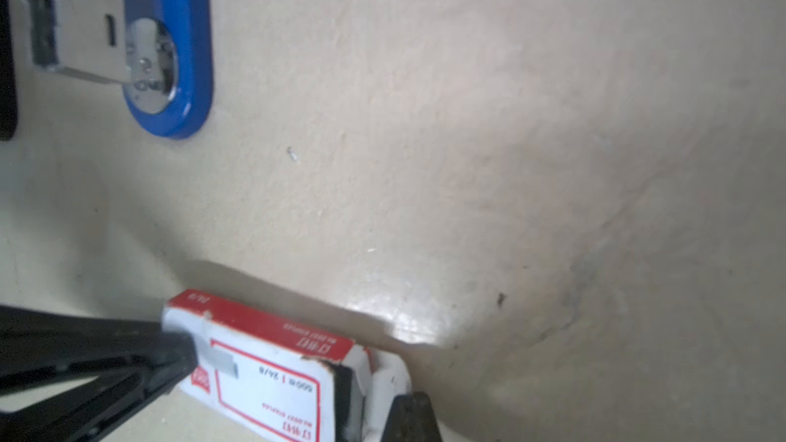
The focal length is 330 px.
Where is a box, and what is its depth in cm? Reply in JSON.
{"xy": [309, 387], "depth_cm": 9.7}
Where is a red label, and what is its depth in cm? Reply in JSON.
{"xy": [302, 338], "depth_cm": 10.2}
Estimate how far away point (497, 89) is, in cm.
8.1
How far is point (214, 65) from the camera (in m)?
0.112
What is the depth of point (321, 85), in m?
0.098
